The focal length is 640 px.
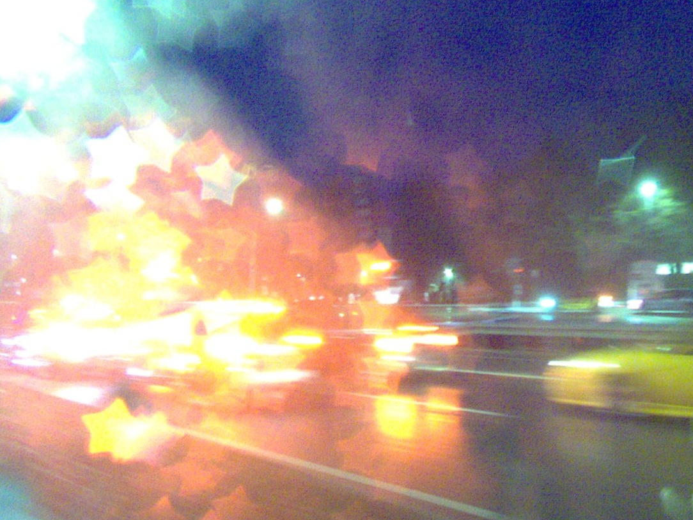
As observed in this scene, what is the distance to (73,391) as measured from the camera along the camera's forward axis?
11.5m

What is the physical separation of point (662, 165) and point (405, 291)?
38.2m

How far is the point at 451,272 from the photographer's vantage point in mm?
63763

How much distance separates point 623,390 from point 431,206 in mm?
59178

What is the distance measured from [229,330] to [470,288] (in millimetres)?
53723

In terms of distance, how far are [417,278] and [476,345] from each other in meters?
5.39

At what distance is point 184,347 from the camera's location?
372 inches

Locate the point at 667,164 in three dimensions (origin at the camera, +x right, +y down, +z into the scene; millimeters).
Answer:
(26812, -7764, 51411)

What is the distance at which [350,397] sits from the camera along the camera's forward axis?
9.80 metres

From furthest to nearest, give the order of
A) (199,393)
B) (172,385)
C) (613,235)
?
(613,235) > (172,385) > (199,393)

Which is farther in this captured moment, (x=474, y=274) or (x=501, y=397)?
(x=474, y=274)

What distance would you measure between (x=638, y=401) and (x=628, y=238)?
48.4 meters

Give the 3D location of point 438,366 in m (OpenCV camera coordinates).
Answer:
(1.73, 1.92, 11.66)

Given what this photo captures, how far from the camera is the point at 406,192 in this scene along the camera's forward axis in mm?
74798

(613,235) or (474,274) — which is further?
(474,274)

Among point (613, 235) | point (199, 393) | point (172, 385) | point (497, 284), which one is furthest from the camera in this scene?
point (497, 284)

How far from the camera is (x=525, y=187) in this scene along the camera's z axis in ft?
171

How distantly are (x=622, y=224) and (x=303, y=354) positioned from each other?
5014cm

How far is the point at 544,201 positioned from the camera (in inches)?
2166

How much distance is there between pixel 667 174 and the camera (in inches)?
1991

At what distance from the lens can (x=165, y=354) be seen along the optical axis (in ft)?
32.0

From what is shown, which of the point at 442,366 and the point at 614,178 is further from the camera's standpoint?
the point at 614,178

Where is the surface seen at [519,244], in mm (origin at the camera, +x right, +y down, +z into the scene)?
(15033, -1373, 54268)
